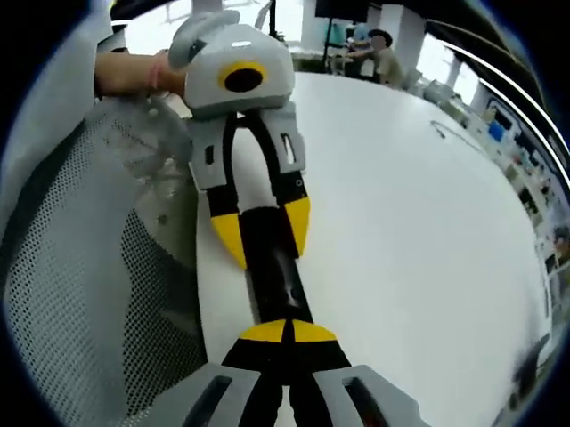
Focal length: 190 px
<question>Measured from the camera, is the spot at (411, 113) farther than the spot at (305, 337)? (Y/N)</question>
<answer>Y</answer>
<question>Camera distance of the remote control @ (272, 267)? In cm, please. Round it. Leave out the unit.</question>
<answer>14</answer>
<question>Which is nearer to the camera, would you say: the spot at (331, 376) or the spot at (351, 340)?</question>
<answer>spot at (331, 376)</answer>
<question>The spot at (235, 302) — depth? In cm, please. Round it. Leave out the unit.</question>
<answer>14</answer>
